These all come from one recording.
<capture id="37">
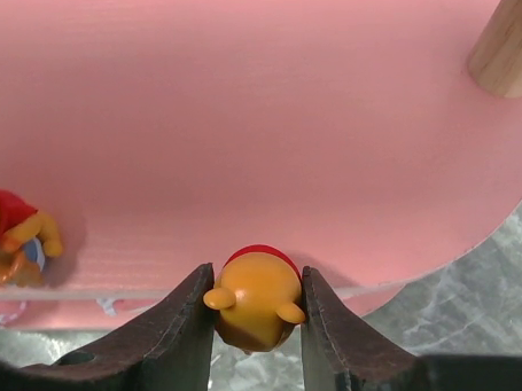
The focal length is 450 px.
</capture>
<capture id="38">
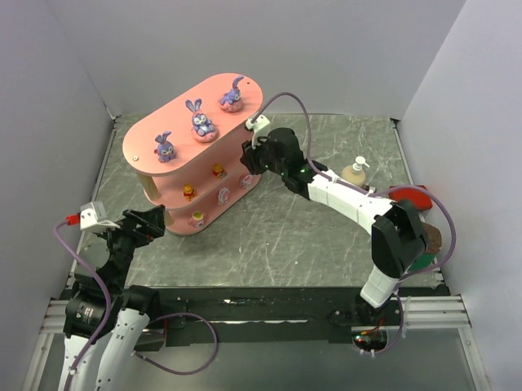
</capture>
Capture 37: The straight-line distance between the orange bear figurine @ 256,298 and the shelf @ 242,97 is 10.2 cm.
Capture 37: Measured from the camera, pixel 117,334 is 8.8 cm away.
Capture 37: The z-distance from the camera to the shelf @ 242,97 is 18.8 cm.
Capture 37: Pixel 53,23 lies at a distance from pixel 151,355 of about 18.3 cm.
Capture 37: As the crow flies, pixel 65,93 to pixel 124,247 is 7.4 cm.
